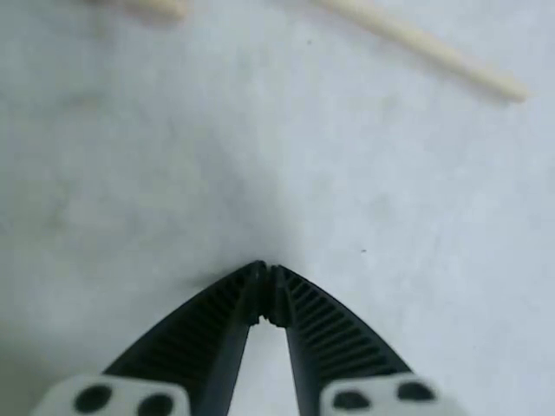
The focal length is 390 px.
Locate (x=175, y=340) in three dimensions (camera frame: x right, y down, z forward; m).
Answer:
(-0.026, 0.031, 0.092)

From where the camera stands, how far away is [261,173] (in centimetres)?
14.0

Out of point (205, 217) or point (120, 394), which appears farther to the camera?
point (205, 217)

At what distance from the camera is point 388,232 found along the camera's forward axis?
157 mm

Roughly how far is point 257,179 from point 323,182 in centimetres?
2.5

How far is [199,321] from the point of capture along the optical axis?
0.325 ft

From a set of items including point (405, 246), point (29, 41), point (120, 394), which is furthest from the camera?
point (405, 246)

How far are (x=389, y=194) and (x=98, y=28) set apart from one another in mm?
114

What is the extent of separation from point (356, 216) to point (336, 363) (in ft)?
0.238

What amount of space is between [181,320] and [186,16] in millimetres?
91

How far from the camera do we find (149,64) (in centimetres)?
12.4

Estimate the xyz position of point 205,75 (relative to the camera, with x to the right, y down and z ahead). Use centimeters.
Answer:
(-2.6, -4.3, 12.8)

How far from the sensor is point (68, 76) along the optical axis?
12.1 centimetres

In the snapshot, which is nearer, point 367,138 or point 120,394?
point 120,394

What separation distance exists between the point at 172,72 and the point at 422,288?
130 mm

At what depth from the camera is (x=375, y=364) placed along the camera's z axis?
8.8cm

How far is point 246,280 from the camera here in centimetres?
11.9

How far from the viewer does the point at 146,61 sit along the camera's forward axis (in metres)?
0.123

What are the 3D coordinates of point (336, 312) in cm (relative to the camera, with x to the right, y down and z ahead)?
(1.3, 2.8, 10.5)

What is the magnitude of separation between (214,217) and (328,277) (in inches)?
2.03

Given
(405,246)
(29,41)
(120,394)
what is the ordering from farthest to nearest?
(405,246)
(29,41)
(120,394)

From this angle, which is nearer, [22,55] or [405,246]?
[22,55]

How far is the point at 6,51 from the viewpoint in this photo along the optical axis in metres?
0.115
